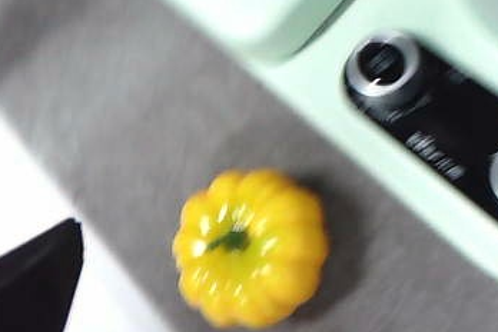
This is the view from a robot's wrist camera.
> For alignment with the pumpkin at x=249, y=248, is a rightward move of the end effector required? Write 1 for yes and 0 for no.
0
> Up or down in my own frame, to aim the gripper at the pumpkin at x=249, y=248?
down
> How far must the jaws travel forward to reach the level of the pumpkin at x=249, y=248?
16.3 centimeters
